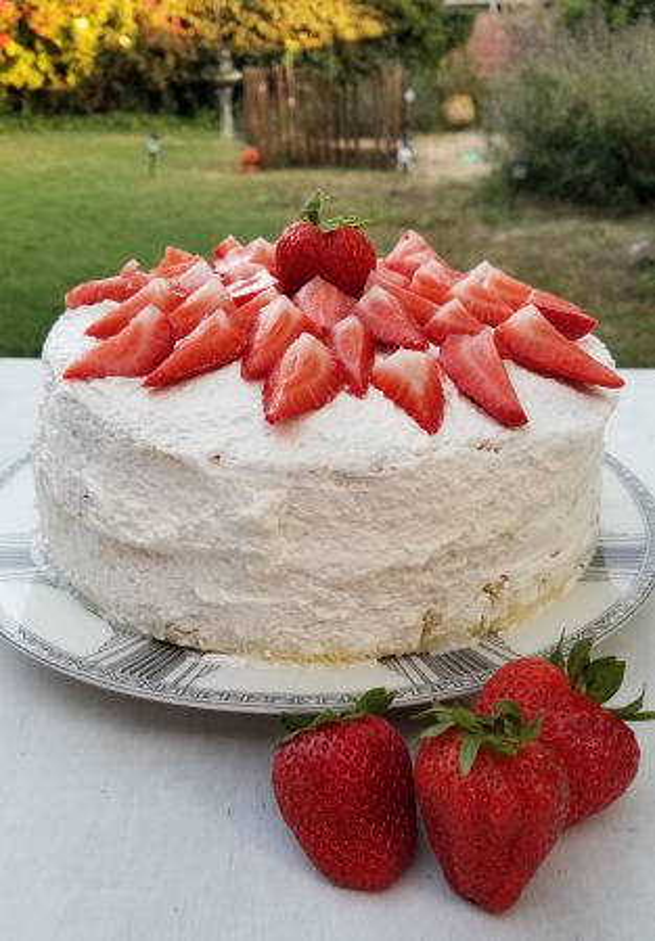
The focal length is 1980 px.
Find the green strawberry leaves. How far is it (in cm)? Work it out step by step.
Location: (482, 728)
Endpoints: (415, 718), (538, 732)
Apparent size = sqrt((538 - 415)**2 + (732 - 718)**2) = 124 px
True size ~ 3.4 cm
Depth = focal length * true size / apparent size = 1980 * 3.4 / 124 = 54.3 cm
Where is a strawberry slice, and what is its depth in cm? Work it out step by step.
Location: (551, 350)
Endpoints: (501, 325), (620, 385)
Apparent size = sqrt((620 - 501)**2 + (385 - 325)**2) = 133 px
True size ~ 4.6 cm
Depth = focal length * true size / apparent size = 1980 * 4.6 / 133 = 68.5 cm
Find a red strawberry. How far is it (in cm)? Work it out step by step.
Location: (490, 801)
Endpoints: (478, 716), (503, 910)
Apparent size = sqrt((503 - 478)**2 + (910 - 716)**2) = 196 px
True size ~ 5.3 cm
Depth = focal length * true size / apparent size = 1980 * 5.3 / 196 = 53.5 cm
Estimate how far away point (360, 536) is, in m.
0.636
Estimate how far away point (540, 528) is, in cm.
66.8
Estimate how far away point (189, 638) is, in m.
0.661
